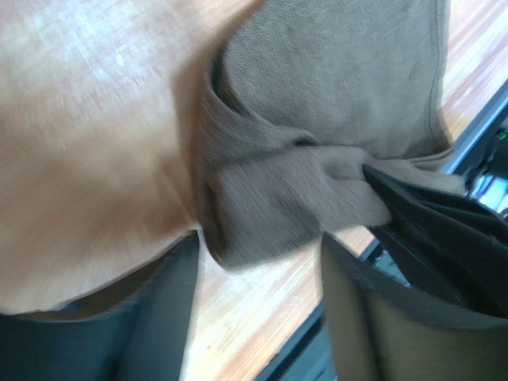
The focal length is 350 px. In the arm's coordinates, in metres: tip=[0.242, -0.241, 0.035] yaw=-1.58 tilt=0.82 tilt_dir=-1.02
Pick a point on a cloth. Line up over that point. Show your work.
Cloth: at (324, 73)
Going straight down, the gripper lands at: (259, 240)
Offset right in the picture ≈ 0.060 m
Offset up in the picture ≈ 0.061 m
Picture right, in the arm's axes = (cos(yaw), sin(yaw)) = (cos(-1.58), sin(-1.58)) = (-0.009, -1.000)
Picture up, in the arm's axes = (-sin(yaw), cos(yaw)) = (1.000, -0.009)
Move = offset right × picture right + offset up × picture up = 0.060 × (-0.009, -1.000) + 0.061 × (1.000, -0.009) = (0.060, -0.061) m
New position = tip + move = (0.242, -0.241) + (0.060, -0.061) = (0.302, -0.302) m
Distance to move = √(0.060² + (-0.061)²) = 0.086 m
Lined up already (within 0.02 m)? 0.086 ≥ 0.02, so no
